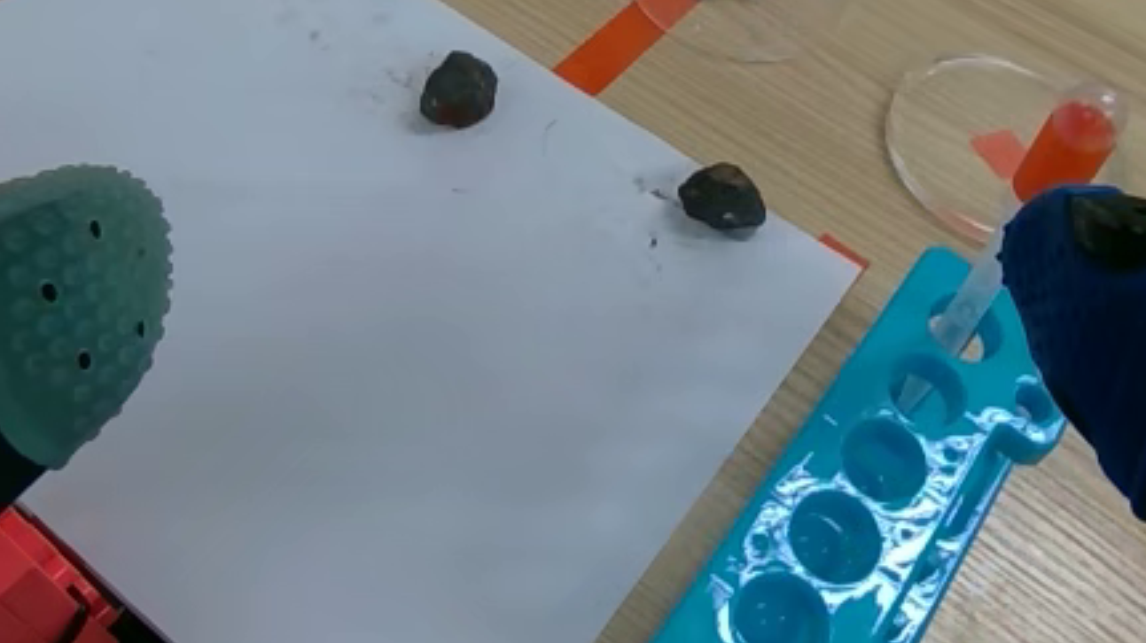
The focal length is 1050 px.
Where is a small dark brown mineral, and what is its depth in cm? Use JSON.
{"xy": [461, 91], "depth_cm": 35.3}
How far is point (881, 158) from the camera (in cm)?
38.7
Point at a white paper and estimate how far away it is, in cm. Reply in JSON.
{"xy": [461, 370], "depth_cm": 30.8}
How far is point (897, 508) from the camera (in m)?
0.228
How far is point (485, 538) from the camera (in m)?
0.279
